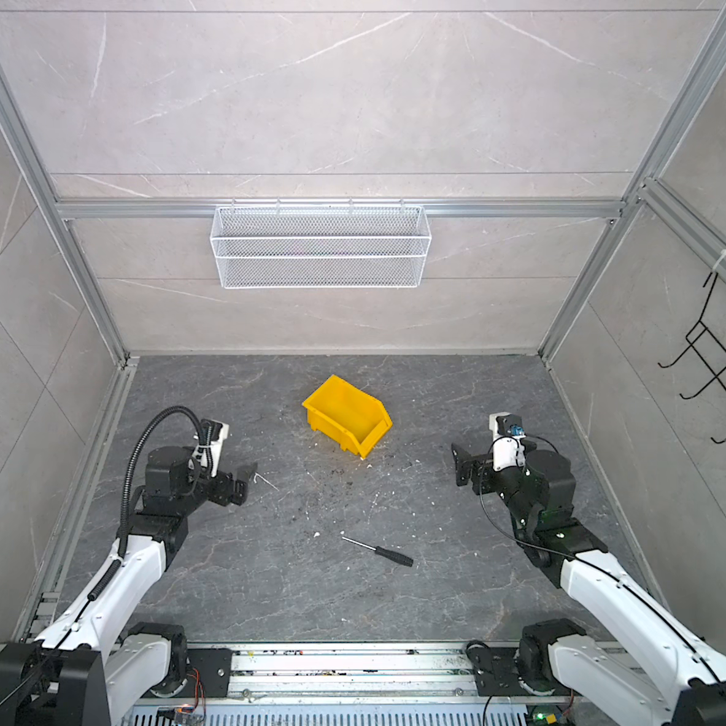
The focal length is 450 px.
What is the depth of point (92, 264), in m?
1.067
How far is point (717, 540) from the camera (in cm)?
74.1
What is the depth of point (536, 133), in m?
0.854
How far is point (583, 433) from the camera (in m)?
1.127
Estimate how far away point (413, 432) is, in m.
1.070
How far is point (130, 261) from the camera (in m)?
1.055
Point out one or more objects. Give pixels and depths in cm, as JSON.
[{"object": "black handled screwdriver", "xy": [386, 553], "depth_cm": 86.9}, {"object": "white wire mesh basket", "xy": [240, 235], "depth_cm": 94.2}, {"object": "yellow plastic bin", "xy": [339, 410], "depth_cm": 109.3}]
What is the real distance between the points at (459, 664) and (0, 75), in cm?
127.2
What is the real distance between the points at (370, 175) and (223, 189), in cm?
30.2
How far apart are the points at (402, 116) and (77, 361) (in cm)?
87.5
